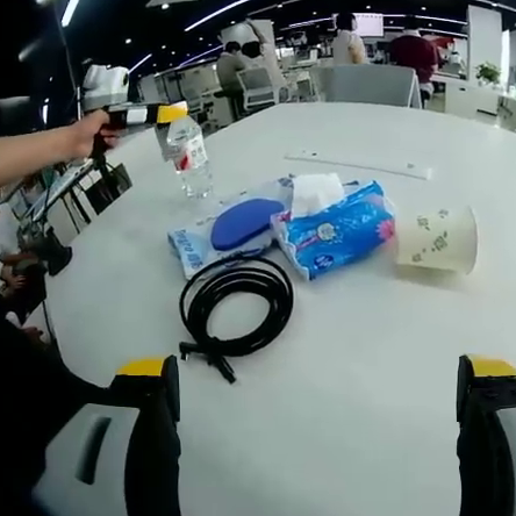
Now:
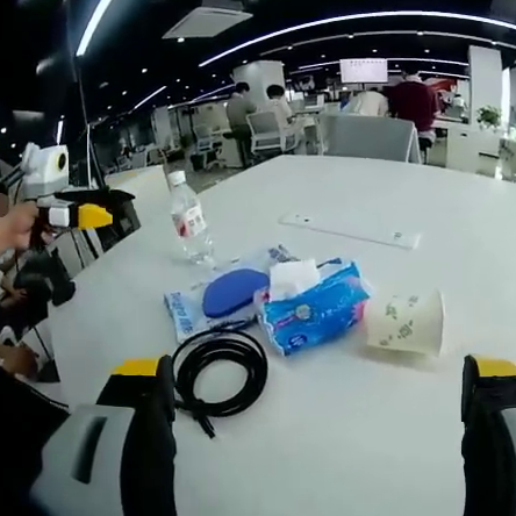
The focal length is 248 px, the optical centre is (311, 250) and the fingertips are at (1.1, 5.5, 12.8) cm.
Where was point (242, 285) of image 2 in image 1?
[254, 214]
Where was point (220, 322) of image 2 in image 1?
[232, 253]
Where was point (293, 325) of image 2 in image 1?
[316, 246]
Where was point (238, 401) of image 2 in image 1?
[260, 335]
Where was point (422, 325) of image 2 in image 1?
[457, 237]
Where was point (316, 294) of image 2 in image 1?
[340, 211]
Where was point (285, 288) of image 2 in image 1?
[307, 203]
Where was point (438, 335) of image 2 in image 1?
[473, 248]
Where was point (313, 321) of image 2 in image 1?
[336, 241]
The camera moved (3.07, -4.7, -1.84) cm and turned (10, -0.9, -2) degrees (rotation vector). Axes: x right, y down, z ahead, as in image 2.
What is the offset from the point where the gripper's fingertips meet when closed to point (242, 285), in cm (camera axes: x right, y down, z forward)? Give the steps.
In image 1: (254, 214)
Lens distortion: too large to triangulate
Depth by eye ≈ 36.9 cm
Right of the camera ≈ -10.7 cm
Down from the camera ≈ 5.3 cm
Offset = (right, down, depth) − fingertips = (-10.7, 5.3, 36.9) − (1.1, 5.5, 12.8) = (-11.8, -0.2, 24.1) cm
Would the fingertips close on that exact spot? no
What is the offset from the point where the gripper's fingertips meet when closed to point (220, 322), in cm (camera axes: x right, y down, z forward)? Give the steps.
In image 1: (232, 253)
Lens distortion: too large to triangulate
Depth by eye ≈ 31.9 cm
Right of the camera ≈ -12.8 cm
Down from the camera ≈ 10.0 cm
Offset = (right, down, depth) − fingertips = (-12.8, 10.0, 31.9) − (1.1, 5.5, 12.8) = (-13.9, 4.5, 19.1) cm
Would the fingertips close on that exact spot? no
